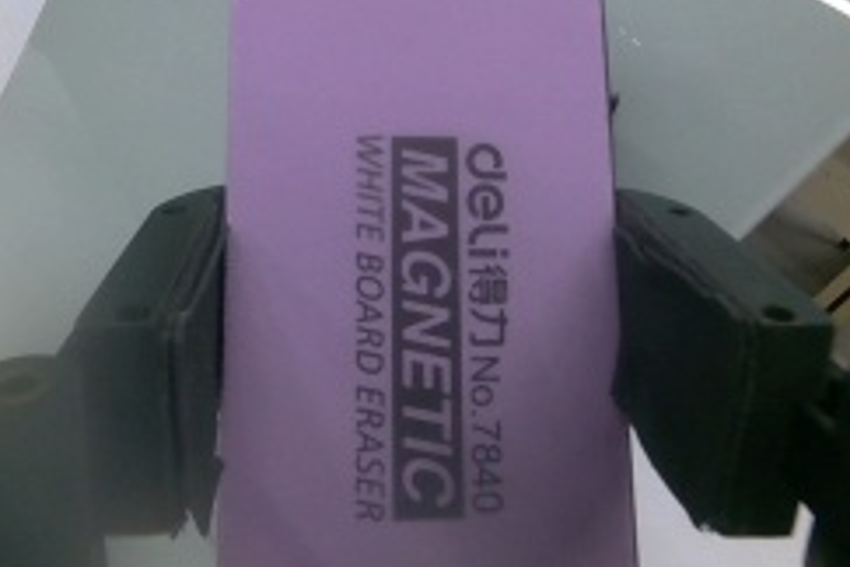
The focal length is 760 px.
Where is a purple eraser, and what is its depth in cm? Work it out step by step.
Pixel: (428, 477)
Opposite edges: (229, 262), (613, 262)
Size in pixels = 613 − 229 = 384 px
Actual size ≈ 4.2 cm
Distance = focal length × actual size ÷ size in pixels = 760 × 4.2 ÷ 384 = 8.3 cm
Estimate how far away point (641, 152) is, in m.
0.130
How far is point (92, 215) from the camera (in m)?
0.236
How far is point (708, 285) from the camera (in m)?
0.071
